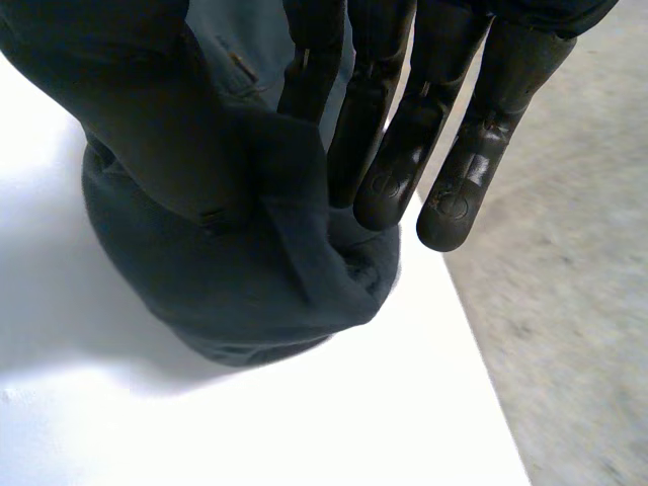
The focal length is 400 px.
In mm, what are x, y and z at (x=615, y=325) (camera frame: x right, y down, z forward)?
(402, 117, 539)

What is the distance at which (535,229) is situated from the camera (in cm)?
60.4

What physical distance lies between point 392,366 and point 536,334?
36.1 cm

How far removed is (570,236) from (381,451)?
46.4 cm

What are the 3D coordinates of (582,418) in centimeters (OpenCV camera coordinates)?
(36.4, 24.9, 54.9)

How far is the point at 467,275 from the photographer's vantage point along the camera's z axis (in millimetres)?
651

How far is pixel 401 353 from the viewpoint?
0.36 meters

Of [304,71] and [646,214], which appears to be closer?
[304,71]

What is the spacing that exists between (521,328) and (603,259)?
0.15 meters

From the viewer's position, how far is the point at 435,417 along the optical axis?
379 mm

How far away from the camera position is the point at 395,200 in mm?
127

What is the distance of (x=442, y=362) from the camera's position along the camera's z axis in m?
0.46

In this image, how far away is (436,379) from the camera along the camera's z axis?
0.42m

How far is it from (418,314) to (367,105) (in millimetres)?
351

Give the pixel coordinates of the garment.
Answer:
(234, 274)

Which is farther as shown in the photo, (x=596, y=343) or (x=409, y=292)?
(x=596, y=343)

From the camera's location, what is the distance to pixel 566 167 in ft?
1.93

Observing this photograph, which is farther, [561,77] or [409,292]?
[561,77]
